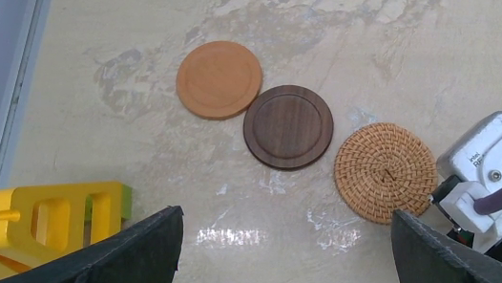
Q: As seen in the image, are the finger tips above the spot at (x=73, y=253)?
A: yes
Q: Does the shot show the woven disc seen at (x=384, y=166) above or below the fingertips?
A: above
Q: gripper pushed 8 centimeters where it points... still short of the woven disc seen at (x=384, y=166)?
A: yes
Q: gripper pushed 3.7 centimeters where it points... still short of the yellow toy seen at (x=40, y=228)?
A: yes
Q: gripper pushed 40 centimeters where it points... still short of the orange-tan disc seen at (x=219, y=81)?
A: no
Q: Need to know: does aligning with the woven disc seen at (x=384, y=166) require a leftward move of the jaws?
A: no
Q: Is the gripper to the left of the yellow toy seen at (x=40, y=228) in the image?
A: no
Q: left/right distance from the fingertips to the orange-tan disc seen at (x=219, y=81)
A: left 8.1 centimeters
